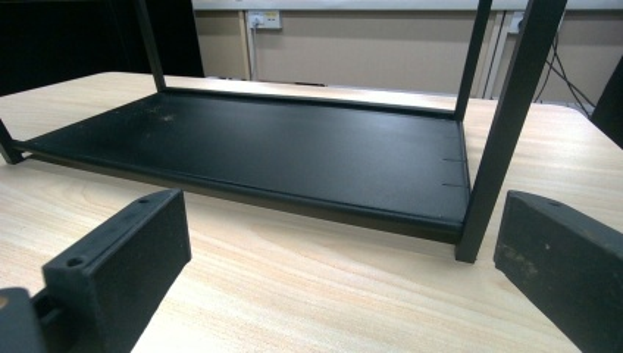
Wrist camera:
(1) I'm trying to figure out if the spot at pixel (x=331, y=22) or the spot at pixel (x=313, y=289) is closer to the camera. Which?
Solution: spot at pixel (x=313, y=289)
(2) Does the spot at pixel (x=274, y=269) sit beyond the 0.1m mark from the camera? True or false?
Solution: true
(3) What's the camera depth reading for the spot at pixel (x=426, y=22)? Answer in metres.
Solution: 1.30
